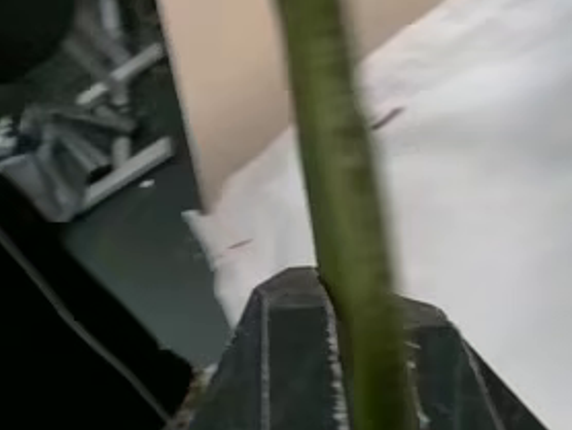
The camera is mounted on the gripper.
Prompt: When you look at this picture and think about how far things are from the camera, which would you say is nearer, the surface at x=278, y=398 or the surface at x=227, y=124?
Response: surface at x=278, y=398

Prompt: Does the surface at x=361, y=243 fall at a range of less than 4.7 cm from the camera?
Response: Nope

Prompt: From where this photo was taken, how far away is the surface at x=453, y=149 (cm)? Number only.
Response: 30.8

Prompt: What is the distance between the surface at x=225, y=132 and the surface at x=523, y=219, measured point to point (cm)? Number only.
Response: 18.8

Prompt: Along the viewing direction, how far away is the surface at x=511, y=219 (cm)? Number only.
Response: 27.3

